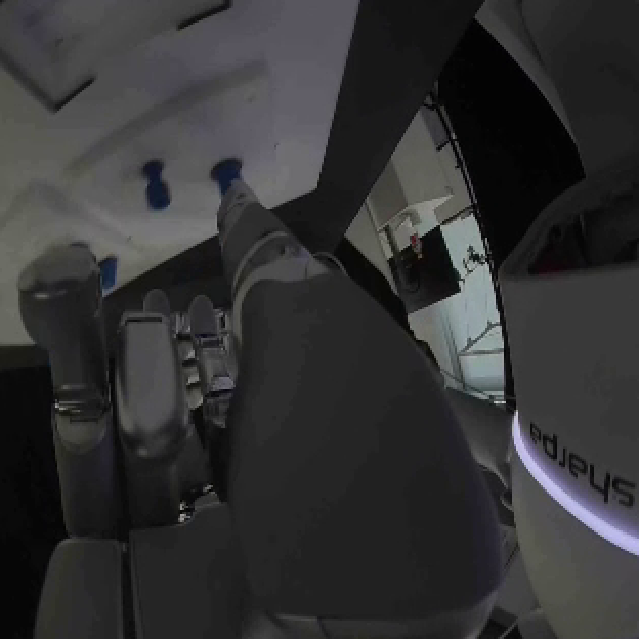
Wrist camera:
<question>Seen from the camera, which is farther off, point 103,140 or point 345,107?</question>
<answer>point 345,107</answer>
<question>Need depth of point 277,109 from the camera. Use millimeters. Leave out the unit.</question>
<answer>147</answer>
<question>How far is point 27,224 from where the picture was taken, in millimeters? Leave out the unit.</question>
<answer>92</answer>
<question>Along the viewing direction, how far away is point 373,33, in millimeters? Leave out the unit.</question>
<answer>124</answer>
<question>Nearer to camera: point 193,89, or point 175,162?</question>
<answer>point 193,89</answer>
